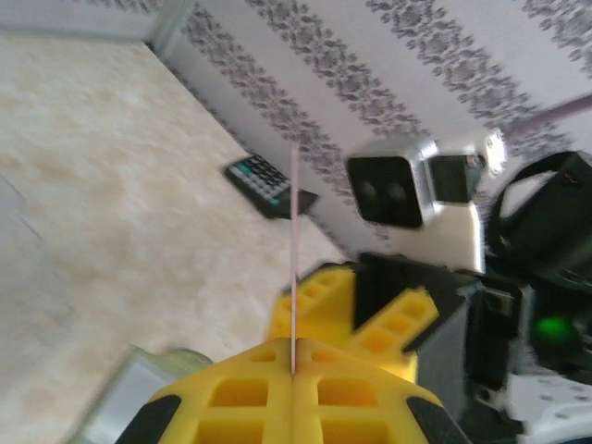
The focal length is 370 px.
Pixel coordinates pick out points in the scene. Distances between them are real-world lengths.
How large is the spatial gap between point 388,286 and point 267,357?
0.128 metres

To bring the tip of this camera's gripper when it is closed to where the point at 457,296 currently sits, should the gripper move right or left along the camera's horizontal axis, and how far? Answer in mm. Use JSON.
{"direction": "right", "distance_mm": 68}

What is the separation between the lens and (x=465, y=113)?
1.886ft

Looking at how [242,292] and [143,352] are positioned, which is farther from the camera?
[242,292]

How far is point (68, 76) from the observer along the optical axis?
0.494 meters

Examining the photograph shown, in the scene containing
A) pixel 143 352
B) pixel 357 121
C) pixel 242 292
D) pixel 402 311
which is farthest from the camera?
pixel 357 121

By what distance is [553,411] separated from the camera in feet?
1.163

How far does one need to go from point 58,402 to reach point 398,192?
287 mm

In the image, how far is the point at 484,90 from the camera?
1.817ft

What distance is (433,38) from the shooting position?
558 mm

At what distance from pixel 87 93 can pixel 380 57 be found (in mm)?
451

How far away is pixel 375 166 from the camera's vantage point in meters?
0.171

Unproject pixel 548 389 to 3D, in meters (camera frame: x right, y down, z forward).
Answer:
(0.267, 0.170, 0.372)

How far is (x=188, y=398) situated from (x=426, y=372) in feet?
0.329

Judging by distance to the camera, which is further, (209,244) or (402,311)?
(209,244)

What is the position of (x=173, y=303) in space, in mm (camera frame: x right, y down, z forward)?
(-123, 83, 383)

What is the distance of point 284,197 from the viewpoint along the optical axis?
602mm

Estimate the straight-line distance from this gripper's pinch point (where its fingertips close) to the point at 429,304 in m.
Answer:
0.077

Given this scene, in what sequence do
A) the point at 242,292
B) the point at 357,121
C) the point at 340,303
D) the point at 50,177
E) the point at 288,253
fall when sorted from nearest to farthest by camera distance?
the point at 340,303
the point at 50,177
the point at 242,292
the point at 288,253
the point at 357,121

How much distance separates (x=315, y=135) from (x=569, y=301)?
527 millimetres

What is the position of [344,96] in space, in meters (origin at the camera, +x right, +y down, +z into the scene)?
(0.097, -0.227, 0.643)

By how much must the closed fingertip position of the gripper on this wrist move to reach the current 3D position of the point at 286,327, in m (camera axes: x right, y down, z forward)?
(-0.002, 0.012, 0.069)

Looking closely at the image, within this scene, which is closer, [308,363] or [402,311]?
[308,363]

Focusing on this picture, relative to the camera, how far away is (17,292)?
0.975 ft

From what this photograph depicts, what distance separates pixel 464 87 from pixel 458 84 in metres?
0.011

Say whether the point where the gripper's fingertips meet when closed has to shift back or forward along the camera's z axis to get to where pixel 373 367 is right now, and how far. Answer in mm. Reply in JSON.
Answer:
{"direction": "back", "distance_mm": 20}

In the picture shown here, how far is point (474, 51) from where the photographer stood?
1.776ft
